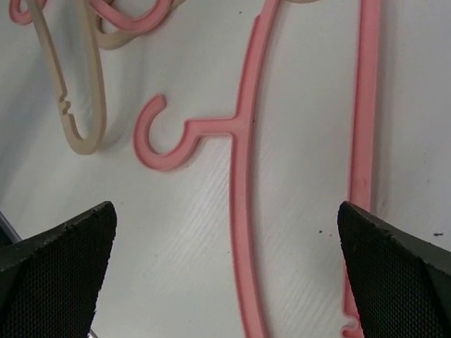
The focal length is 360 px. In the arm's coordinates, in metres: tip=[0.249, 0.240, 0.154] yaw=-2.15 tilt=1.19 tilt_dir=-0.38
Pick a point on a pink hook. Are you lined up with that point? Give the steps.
Pink hook: pixel (140, 25)
Where the gripper would land if lowered vertically: (308, 232)
Error right in the picture: about -0.163 m
Error up in the picture: about 0.217 m
Picture right, in the arm's axes = (cos(yaw), sin(yaw)) = (cos(-2.15), sin(-2.15)) = (-0.547, -0.837)
Picture up, in the arm's axes = (-sin(yaw), cos(yaw)) = (0.837, -0.547)
Move = error right * picture right + error up * picture up = -0.163 * (-0.547, -0.837) + 0.217 * (0.837, -0.547) = (0.271, 0.018) m
Goal = tip + move = (0.249, 0.240) + (0.271, 0.018) = (0.520, 0.258) m
Distance to move = sqrt(0.271^2 + 0.018^2) = 0.272 m
Lined up (within 0.02 m)? 0.272 >= 0.02, so no
